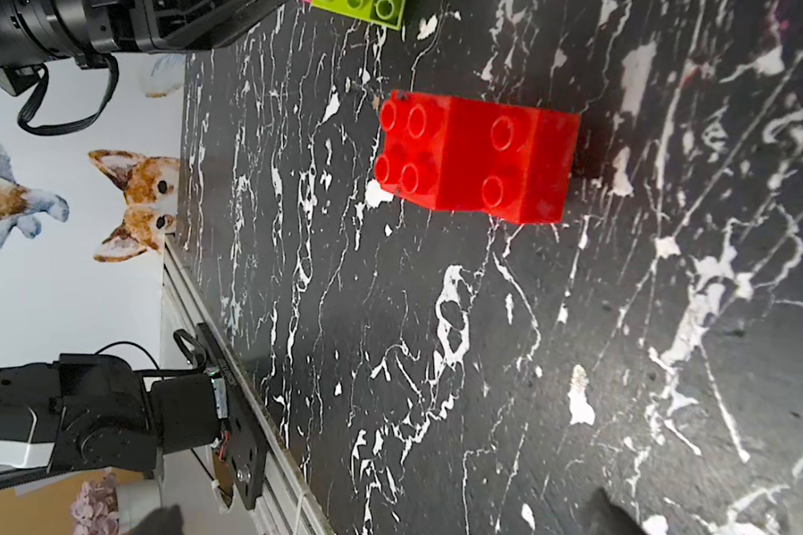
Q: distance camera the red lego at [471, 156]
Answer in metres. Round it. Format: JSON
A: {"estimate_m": 0.16}
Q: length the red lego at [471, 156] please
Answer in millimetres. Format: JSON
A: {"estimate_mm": 59}
